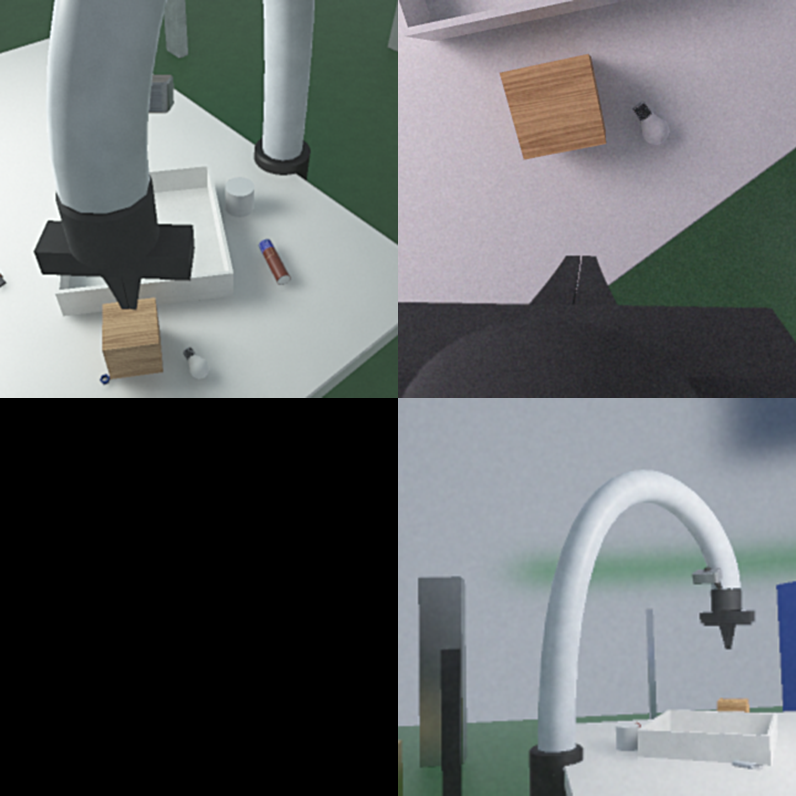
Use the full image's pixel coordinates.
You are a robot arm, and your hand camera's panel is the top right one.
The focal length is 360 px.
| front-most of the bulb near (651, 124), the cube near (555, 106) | cube |
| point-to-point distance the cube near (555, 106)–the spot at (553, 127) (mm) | 14 |
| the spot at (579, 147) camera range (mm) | 247 |
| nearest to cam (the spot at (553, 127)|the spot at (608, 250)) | spot at (553, 127) |
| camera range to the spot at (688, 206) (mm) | 321 |
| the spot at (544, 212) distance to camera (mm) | 326 |
